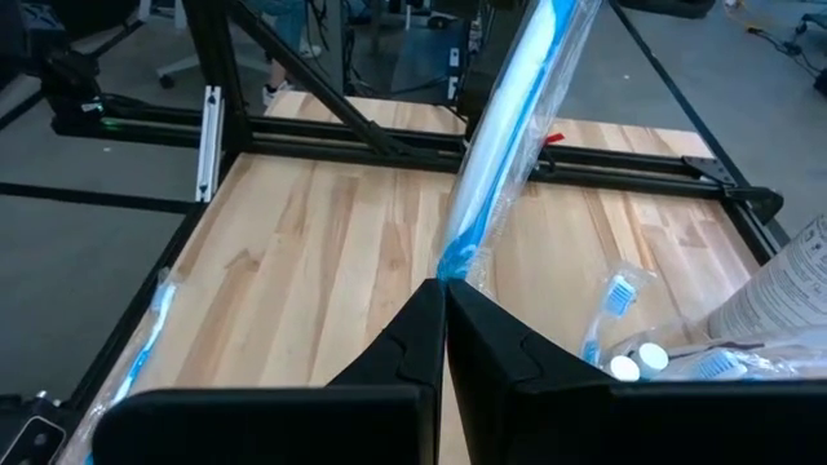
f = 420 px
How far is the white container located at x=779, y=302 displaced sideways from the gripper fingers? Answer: 32.4 centimeters to the right
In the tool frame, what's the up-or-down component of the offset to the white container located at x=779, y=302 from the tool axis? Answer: 14.0 centimeters down
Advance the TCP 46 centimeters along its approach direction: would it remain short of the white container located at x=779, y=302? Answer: nope
